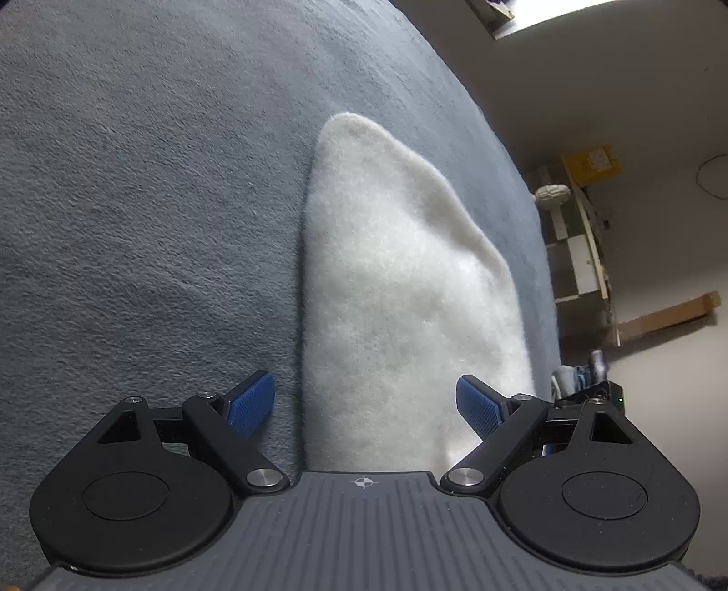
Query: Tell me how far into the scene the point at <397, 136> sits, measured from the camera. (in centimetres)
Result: ~33.1 centimeters
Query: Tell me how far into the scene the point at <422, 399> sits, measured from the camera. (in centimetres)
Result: ~16.1 centimeters
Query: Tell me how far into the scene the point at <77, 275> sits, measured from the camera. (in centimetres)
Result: ~9.6 centimeters
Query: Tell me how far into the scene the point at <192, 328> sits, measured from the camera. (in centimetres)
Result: ~13.3 centimeters
